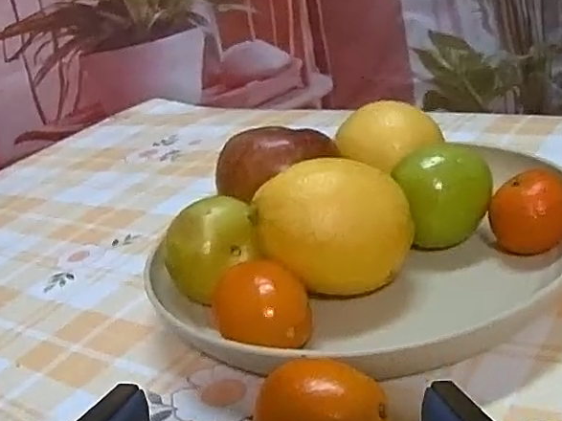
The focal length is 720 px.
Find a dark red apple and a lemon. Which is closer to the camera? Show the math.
Dark red apple: pixel (251, 158), depth ≈ 32.7 cm
Lemon: pixel (330, 218), depth ≈ 26.9 cm
Depths: 26.9 < 32.7
Closer: lemon
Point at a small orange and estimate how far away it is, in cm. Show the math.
Location: (320, 412)
Edges: (253, 416), (387, 416)
Apparent span = 387 - 253 = 134 px
True span ≈ 4.0 cm
Distance from the camera = focal length × true span / apparent span = 720 × 4.0 / 134 = 21.5 cm
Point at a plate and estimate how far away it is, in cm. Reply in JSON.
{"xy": [453, 304], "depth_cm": 27.9}
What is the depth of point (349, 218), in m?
0.269
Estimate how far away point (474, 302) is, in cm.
27.8
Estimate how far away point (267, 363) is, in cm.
24.0
